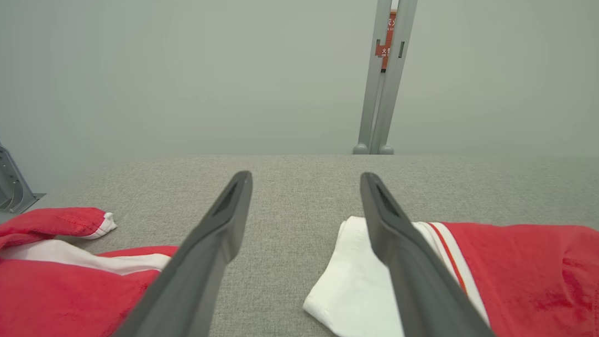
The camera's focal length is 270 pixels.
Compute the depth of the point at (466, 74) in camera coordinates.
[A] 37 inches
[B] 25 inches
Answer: B
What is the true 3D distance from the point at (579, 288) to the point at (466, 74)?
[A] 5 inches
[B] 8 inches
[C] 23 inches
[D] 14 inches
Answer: C
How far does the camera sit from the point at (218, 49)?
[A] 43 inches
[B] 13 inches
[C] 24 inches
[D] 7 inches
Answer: C
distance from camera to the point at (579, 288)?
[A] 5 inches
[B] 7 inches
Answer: B
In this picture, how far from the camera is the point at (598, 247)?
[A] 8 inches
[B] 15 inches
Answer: A
